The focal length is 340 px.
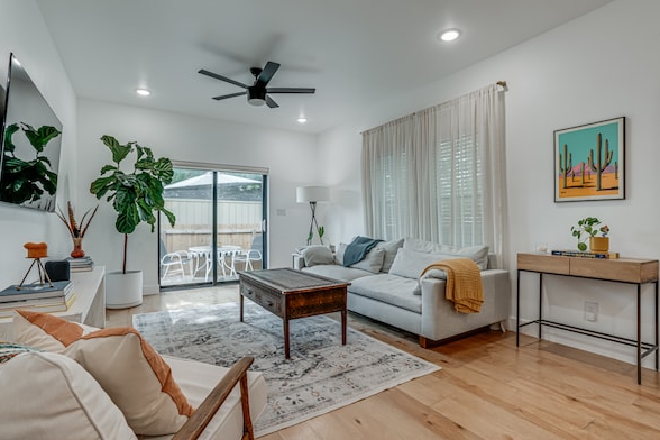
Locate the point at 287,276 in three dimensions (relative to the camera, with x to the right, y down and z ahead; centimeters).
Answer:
(-42, 57, 342)

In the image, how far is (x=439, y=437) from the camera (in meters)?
1.78

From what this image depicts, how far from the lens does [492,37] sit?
324cm

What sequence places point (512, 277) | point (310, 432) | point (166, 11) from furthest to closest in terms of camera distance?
point (512, 277) → point (166, 11) → point (310, 432)

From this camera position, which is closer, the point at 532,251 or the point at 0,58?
the point at 0,58

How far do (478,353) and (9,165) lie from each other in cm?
345

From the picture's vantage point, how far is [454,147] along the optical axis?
390cm

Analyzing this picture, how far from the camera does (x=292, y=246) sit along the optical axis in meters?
6.37

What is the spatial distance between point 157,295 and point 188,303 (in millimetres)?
837

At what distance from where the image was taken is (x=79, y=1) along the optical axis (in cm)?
265

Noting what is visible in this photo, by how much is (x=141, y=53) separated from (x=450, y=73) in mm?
3339

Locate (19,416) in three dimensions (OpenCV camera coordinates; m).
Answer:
(-0.49, 0.31, 0.53)

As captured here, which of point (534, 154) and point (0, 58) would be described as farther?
point (534, 154)

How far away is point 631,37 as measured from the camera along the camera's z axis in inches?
105

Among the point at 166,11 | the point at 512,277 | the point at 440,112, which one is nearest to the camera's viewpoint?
the point at 166,11

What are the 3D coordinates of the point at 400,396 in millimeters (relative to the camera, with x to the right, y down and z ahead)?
(441, 1116, 2172)

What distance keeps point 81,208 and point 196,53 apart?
278 cm

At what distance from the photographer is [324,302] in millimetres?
2920

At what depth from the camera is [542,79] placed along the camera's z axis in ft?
10.6

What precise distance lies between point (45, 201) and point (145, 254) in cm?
268

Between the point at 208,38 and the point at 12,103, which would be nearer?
the point at 12,103

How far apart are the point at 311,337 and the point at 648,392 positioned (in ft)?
7.90

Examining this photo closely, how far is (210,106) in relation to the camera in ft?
16.5
